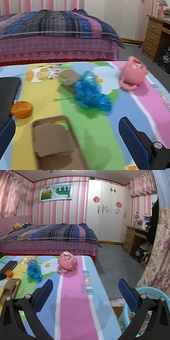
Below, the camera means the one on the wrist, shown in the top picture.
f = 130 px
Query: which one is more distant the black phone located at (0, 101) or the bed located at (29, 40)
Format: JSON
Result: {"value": "bed"}
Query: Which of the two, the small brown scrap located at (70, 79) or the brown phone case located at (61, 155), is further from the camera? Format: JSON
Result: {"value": "small brown scrap"}
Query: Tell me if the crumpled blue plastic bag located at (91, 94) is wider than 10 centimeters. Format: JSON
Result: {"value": false}
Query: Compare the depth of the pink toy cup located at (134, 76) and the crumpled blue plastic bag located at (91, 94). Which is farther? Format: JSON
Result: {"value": "pink toy cup"}
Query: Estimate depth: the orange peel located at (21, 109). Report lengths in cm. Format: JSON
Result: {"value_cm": 23.8}
